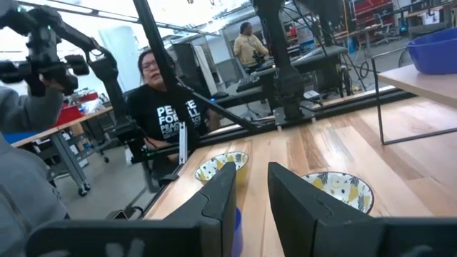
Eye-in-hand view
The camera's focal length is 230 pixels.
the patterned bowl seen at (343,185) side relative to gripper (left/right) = right
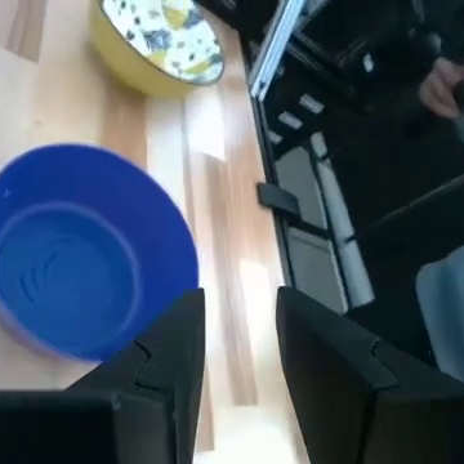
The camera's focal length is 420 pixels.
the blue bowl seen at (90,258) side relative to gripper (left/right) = left
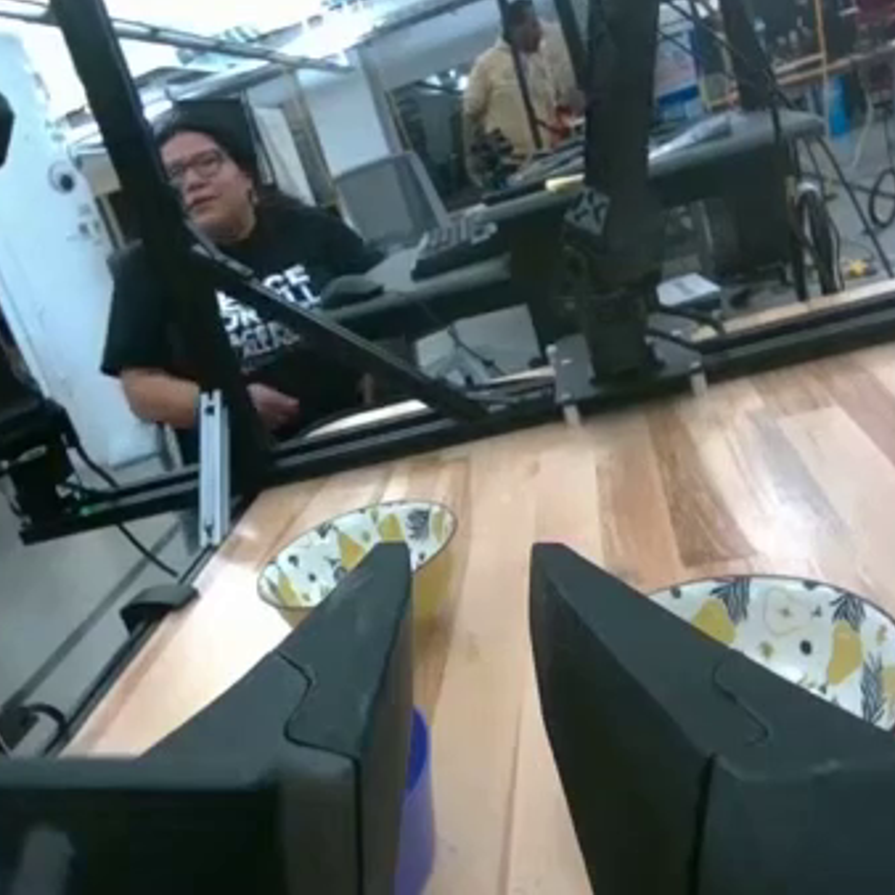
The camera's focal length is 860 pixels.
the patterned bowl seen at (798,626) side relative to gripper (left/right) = right
